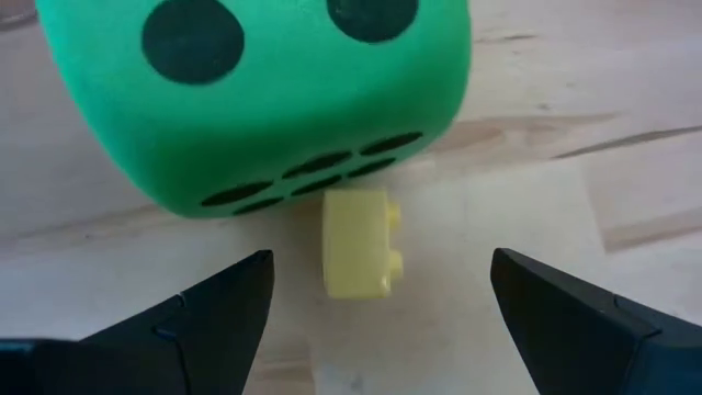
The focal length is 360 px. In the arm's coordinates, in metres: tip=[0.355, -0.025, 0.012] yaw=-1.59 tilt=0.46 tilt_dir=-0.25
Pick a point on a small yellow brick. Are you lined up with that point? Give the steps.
Small yellow brick: at (359, 246)
Where the gripper would land: (386, 262)
Error right in the picture ≈ -0.009 m
Error up in the picture ≈ 0.005 m
Picture right, in the arm's axes = (cos(yaw), sin(yaw)) = (cos(-1.59), sin(-1.59)) = (-0.019, -1.000)
Picture up, in the arm's axes = (-sin(yaw), cos(yaw)) = (1.000, -0.019)
Move = error right × picture right + error up × picture up = -0.009 × (-0.019, -1.000) + 0.005 × (1.000, -0.019) = (0.005, 0.009) m
Target = tip + move = (0.355, -0.025) + (0.005, 0.009) = (0.360, -0.016) m
Distance to move = √(0.005² + 0.009²) = 0.010 m
Lined up (within 0.02 m)? 0.010 < 0.02, so yes
